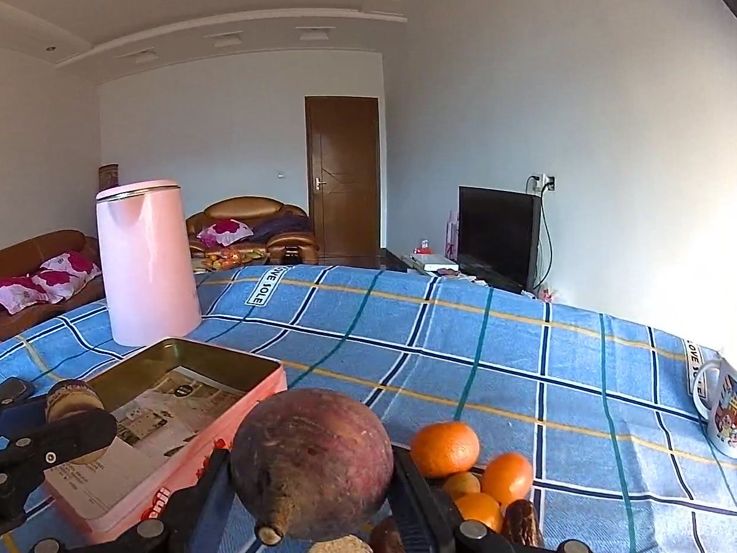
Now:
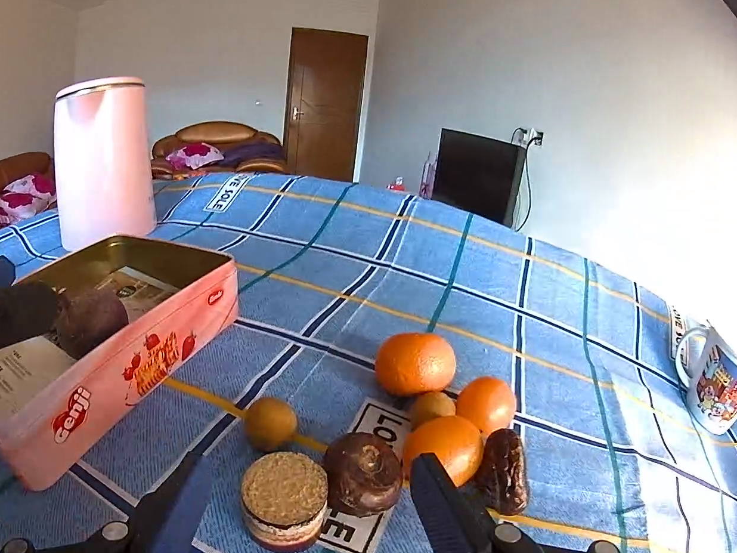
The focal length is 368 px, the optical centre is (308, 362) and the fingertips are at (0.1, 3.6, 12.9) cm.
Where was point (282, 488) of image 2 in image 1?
out of view
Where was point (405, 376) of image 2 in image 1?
[435, 463]
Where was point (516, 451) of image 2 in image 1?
[529, 518]
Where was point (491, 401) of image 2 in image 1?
[510, 475]
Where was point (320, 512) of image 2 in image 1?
out of view
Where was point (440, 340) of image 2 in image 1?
[464, 427]
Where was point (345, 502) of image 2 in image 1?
out of view
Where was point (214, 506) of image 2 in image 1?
out of view
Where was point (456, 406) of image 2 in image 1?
[480, 483]
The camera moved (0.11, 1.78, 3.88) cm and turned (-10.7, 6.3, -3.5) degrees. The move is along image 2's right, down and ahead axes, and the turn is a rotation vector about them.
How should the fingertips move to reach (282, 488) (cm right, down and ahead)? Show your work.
Same point in image 1: out of view, so can't triangulate
Estimated depth ≈ 13.2 cm
Right of the camera ≈ -1.0 cm
Down from the camera ≈ 4.7 cm
Offset = (right, down, depth) - fingertips = (-1.0, 4.7, 13.2) - (0.1, 3.6, 12.9) = (-1.1, 1.1, 0.3) cm
Between the fingers? maybe
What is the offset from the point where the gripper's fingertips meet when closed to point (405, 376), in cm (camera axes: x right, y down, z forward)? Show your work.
Same point in image 1: (435, 463)
Lens distortion: too large to triangulate
Estimated depth ≈ 19.5 cm
Right of the camera = (x - centre x) × depth / focal length = (405 - 308) × 19.5 / 368 = 5.1 cm
Down from the camera = (y - centre y) × depth / focal length = (376 - 362) × 19.5 / 368 = 0.7 cm
Offset = (right, down, depth) - fingertips = (5.1, 0.7, 19.5) - (0.1, 3.6, 12.9) = (5.0, -2.9, 6.6) cm
Between the fingers? no
